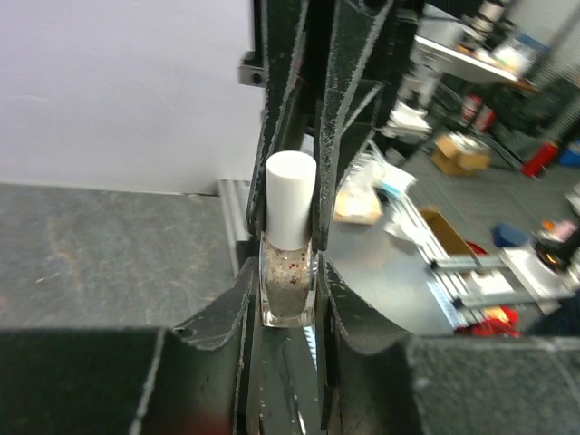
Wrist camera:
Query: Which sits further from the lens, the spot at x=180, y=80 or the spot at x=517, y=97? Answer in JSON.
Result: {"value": "spot at x=517, y=97"}
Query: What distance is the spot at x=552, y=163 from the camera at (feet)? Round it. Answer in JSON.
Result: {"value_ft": 13}
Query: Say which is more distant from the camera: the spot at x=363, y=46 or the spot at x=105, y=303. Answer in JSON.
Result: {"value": "spot at x=105, y=303"}
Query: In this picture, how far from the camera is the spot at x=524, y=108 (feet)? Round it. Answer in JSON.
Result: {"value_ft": 12}
